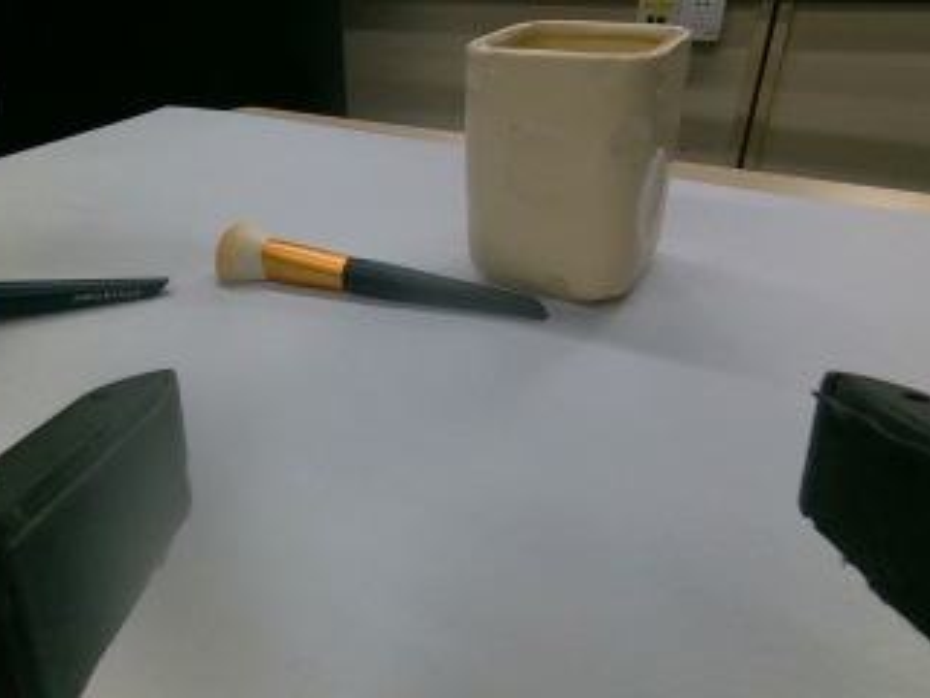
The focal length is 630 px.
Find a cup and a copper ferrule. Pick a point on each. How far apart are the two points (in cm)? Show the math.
Cup: pixel (573, 82), depth ≈ 23.8 cm
Copper ferrule: pixel (300, 266), depth ≈ 31.2 cm
Gap across the image ≈ 13.3 cm
Depth gap = 31.2 − 23.8 = 7.4 cm
Straight-line distance = √(gap across the image² + depth gap²) = √(13.3² + 7.4²) = 15.2 cm
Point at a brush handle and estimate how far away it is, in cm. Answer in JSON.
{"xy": [373, 280], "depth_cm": 30.1}
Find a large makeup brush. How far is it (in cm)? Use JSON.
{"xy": [257, 257], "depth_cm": 31.7}
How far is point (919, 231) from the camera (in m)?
0.347
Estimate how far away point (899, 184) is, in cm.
127.1
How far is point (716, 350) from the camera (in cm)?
26.0
